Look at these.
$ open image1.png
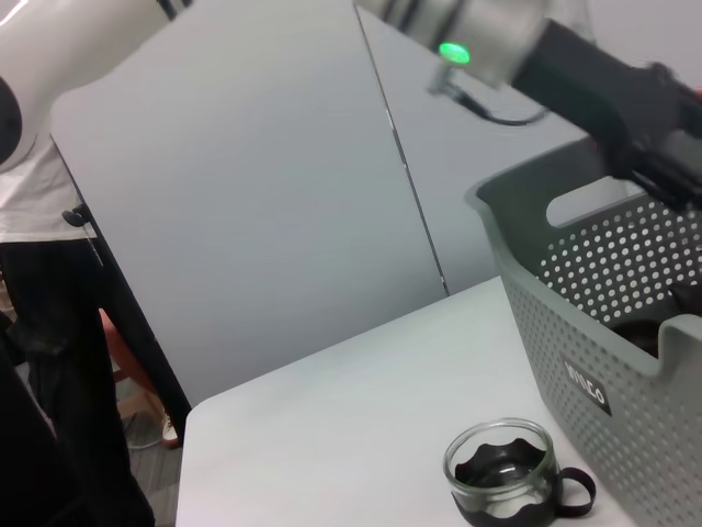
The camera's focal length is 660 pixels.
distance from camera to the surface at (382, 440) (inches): 23.2
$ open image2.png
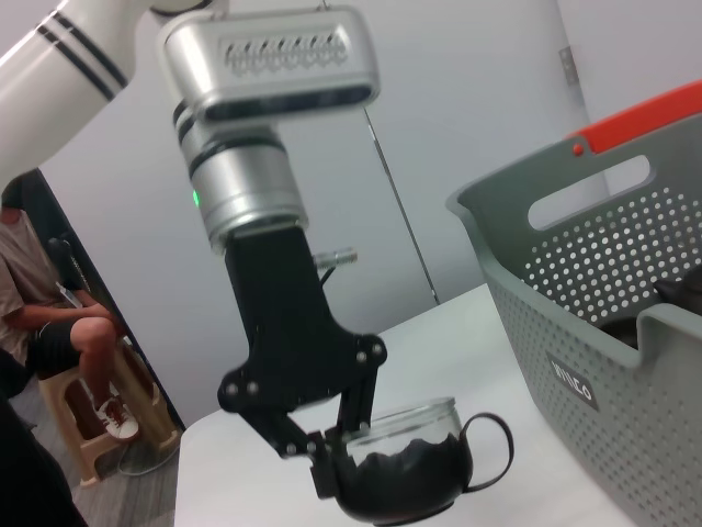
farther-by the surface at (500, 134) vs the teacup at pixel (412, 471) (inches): 19.6
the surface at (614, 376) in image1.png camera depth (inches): 13.6
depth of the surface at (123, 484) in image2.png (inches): 81.1
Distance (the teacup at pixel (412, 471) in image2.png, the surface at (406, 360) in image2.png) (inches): 14.6
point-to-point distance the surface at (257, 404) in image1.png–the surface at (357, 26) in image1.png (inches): 17.6
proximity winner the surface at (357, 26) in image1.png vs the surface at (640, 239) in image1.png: surface at (640, 239) in image1.png
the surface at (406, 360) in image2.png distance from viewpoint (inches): 28.2
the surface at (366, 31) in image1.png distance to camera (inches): 30.7
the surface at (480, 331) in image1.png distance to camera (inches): 27.6
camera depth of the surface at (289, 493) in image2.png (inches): 22.9
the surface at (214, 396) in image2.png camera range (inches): 36.8
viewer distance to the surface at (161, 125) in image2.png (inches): 31.8
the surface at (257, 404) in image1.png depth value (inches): 28.6
